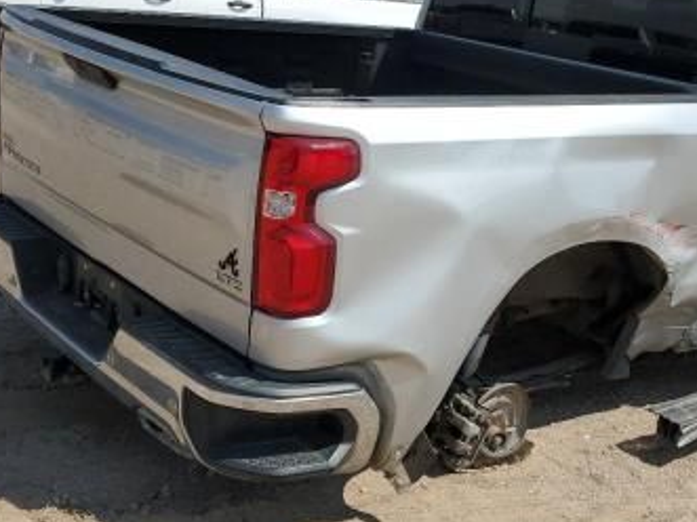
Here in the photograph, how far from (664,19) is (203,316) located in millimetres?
2251

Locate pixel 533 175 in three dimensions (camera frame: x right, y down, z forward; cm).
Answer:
(54, -25, 325)

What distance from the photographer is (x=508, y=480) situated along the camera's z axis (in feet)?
12.9

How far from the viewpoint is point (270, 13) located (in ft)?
33.6

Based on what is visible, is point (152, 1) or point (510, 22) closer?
point (510, 22)

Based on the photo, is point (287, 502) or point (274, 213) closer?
point (274, 213)

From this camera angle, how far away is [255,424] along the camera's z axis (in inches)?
120

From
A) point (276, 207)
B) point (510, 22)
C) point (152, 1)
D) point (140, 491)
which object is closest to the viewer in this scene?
point (276, 207)

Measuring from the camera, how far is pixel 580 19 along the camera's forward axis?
15.2 ft

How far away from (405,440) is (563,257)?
3.00 ft

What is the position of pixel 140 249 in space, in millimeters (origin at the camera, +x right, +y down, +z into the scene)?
(-612, -36, 3396)

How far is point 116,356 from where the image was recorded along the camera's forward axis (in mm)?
3287

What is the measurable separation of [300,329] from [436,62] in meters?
2.35

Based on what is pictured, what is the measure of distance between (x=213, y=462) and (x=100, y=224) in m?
0.97

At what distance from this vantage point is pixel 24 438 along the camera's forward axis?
3941mm

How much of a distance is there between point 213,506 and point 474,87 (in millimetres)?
2057

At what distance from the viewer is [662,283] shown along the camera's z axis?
3.91 meters

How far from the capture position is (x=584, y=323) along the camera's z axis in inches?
164

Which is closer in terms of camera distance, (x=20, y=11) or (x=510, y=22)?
(x=20, y=11)

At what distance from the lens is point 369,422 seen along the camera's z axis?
3099 millimetres

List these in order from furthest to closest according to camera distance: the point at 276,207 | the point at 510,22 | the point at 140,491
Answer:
the point at 510,22
the point at 140,491
the point at 276,207

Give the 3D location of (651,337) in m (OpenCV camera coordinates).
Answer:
(1.11, 0.28, 4.08)

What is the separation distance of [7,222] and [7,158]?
31 centimetres
